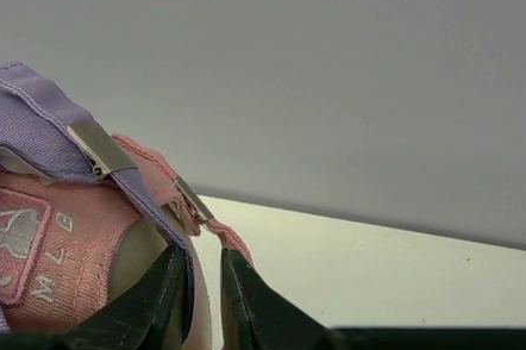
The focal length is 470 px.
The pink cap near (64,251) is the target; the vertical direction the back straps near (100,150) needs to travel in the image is down.
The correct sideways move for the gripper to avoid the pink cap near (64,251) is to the right.
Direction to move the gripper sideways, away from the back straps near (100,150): right.
